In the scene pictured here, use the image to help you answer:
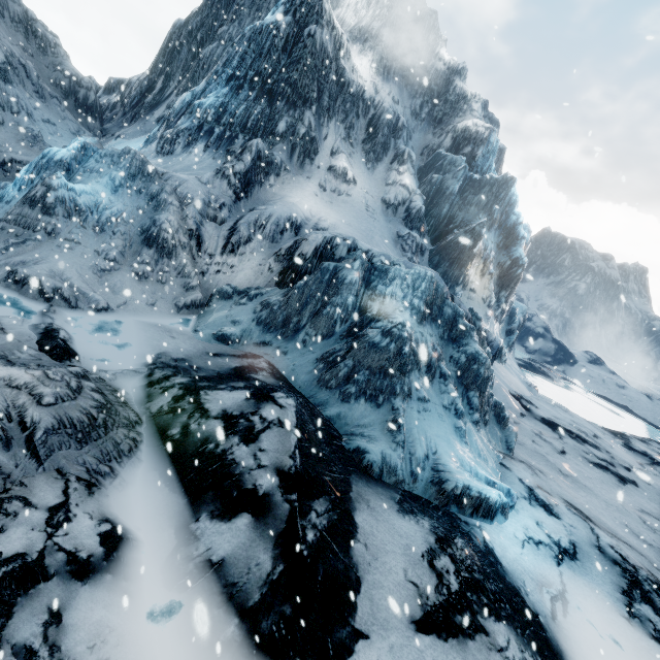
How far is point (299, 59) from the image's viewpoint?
21156mm

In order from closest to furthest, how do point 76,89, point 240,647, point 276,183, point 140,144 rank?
point 240,647 → point 276,183 → point 140,144 → point 76,89

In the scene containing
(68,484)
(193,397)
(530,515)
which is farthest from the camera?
(530,515)

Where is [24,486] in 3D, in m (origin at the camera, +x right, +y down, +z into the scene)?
(-4.40, 2.25, 4.75)

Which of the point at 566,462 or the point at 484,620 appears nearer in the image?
the point at 484,620

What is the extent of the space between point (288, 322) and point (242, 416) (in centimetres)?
568

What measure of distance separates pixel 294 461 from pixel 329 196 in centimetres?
1916

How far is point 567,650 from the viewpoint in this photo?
6445mm

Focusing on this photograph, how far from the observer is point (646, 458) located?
2077 centimetres

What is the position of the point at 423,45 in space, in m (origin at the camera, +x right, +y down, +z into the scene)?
(9.13, -27.79, 32.28)

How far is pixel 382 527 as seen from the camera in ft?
21.5

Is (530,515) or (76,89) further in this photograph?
(76,89)

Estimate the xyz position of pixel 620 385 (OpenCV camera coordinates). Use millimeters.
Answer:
(41400, 7868, 47062)

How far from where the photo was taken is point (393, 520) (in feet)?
22.5

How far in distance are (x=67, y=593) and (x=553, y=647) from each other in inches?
324

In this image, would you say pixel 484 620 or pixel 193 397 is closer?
pixel 484 620

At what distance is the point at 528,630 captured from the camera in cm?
605

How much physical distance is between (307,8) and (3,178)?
2074 centimetres

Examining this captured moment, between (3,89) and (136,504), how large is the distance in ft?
91.3

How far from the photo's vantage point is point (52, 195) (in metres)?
11.0

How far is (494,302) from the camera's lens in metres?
27.6

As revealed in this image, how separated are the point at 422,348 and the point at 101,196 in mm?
13271

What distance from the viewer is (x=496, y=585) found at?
6379 mm
